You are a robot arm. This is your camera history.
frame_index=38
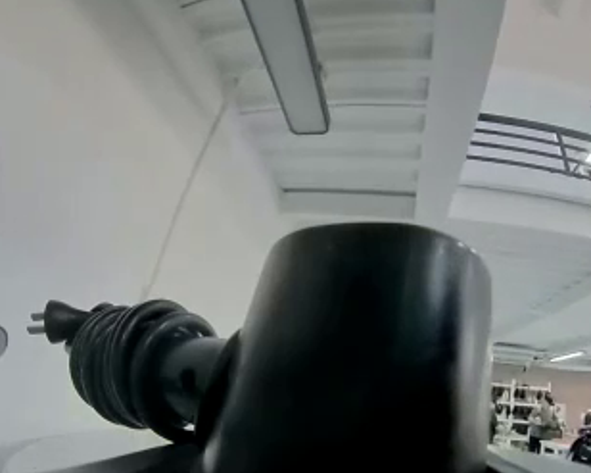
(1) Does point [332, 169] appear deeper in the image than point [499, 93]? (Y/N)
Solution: N
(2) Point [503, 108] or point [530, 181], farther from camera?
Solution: point [503, 108]
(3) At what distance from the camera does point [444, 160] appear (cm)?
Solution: approx. 158cm
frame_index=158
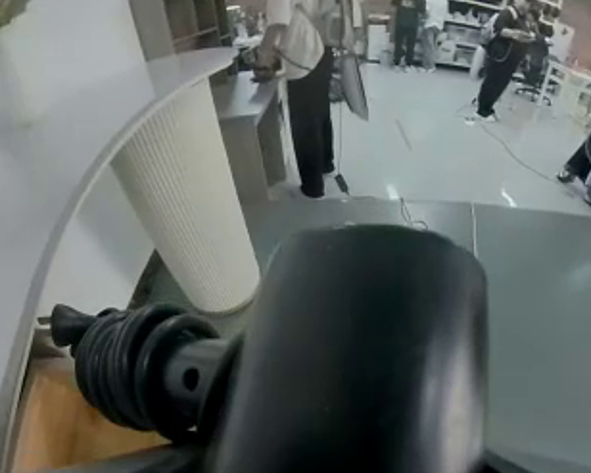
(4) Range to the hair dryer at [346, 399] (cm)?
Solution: approx. 7cm
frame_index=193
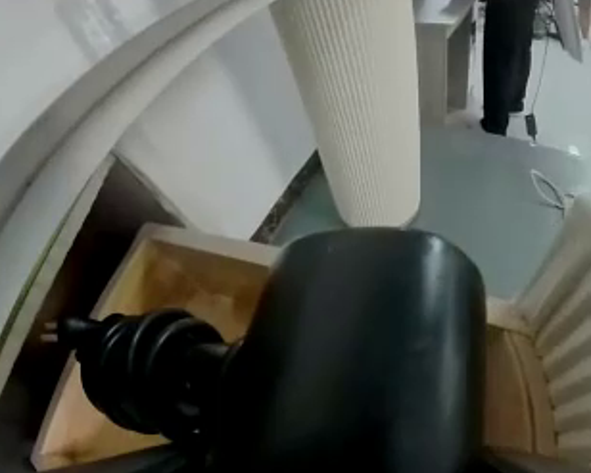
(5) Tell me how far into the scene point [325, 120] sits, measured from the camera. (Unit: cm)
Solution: approx. 70cm
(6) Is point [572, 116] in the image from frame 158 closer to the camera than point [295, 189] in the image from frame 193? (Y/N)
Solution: N
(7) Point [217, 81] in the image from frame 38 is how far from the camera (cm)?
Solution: approx. 166cm
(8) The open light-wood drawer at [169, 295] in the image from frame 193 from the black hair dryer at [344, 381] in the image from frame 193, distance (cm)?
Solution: approx. 25cm
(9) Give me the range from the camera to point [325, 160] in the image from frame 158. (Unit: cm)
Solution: approx. 202cm
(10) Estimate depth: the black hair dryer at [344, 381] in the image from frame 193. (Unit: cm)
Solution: approx. 7cm
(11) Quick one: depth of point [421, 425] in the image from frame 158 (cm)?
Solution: approx. 7cm
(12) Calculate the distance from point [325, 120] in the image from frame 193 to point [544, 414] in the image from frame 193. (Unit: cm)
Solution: approx. 71cm
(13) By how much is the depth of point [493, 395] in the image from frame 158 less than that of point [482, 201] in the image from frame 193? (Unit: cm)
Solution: 20cm
